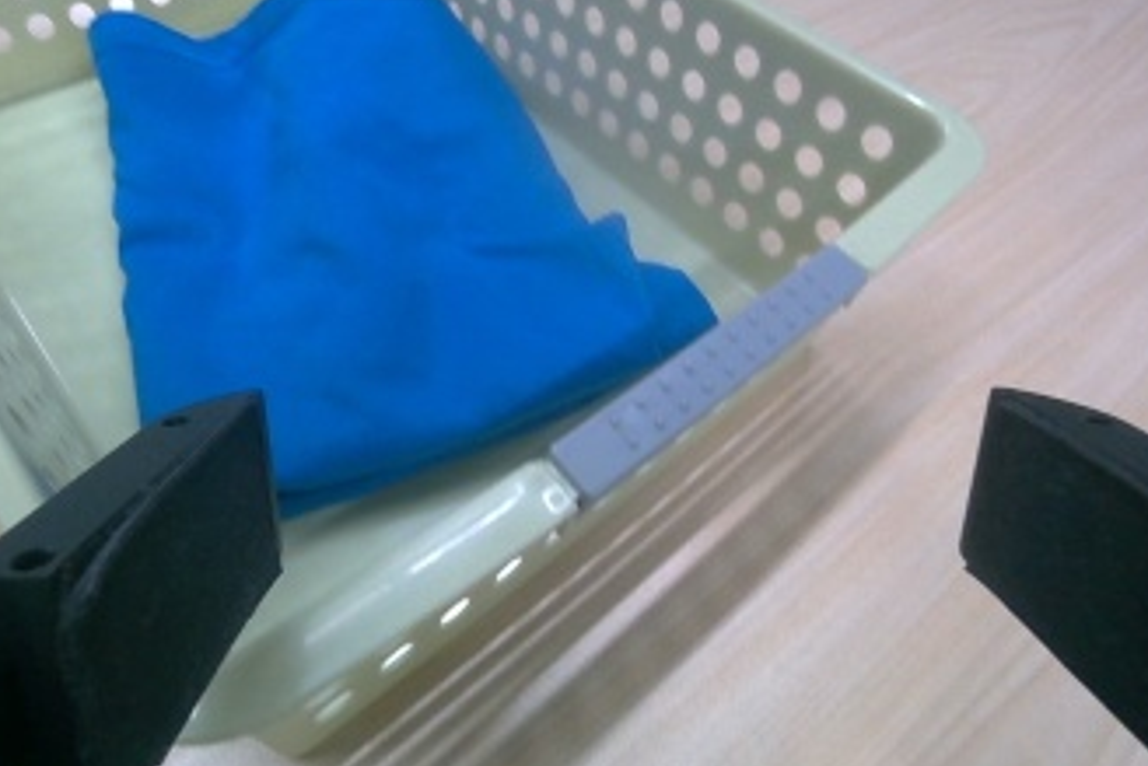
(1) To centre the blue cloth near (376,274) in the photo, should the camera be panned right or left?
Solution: left
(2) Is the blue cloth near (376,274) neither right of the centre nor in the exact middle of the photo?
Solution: yes
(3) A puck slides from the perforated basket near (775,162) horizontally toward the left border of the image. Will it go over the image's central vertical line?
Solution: yes
